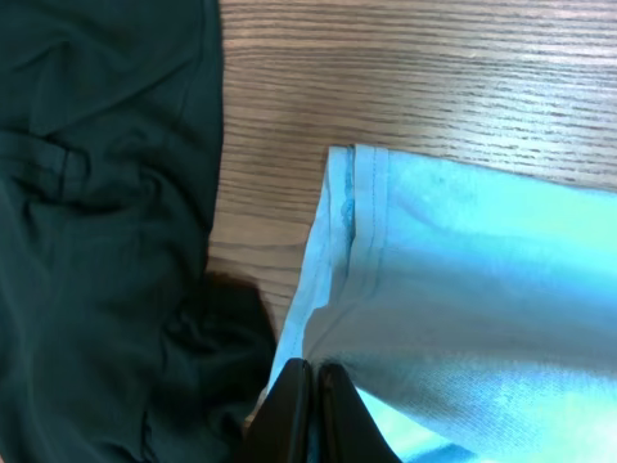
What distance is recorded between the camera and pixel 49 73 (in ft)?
0.705

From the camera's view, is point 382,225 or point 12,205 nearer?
point 382,225

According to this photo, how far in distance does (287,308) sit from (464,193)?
0.112m

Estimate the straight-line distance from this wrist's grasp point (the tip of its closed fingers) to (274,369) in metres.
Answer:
0.147

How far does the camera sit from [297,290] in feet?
0.739

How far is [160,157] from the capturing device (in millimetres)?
216

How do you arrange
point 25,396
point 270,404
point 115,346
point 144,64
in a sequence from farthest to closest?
1. point 25,396
2. point 115,346
3. point 144,64
4. point 270,404

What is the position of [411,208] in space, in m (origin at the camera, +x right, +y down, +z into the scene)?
(0.049, -0.011, 0.197)

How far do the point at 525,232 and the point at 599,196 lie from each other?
0.122 feet

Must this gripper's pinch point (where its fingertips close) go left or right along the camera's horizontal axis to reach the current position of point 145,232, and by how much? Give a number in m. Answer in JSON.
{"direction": "left", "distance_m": 0.086}

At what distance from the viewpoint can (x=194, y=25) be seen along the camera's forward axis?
206 millimetres

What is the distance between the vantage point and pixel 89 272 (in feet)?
0.741

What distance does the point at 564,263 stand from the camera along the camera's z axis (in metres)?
0.188

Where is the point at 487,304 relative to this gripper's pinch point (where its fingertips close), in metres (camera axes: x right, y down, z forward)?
(0.080, -0.001, 0.092)

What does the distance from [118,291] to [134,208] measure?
46 millimetres

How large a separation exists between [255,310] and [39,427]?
0.154 meters

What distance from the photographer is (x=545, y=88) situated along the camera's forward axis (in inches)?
7.30

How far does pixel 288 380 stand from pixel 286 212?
0.485ft

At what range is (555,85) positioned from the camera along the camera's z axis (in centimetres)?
18.4

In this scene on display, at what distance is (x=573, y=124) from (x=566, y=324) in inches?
3.58

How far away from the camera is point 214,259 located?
238 mm

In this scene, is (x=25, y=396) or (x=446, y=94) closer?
(x=446, y=94)

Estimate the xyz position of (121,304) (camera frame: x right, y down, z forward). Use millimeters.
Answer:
(-101, 39, 226)

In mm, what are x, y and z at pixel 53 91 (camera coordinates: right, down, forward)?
(-131, -72, 216)

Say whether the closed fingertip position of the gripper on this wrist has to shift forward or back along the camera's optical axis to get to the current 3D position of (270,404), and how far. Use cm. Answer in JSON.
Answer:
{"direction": "back", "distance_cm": 2.4}

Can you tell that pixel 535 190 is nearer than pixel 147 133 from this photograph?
Yes

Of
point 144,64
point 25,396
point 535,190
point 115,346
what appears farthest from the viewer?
point 25,396
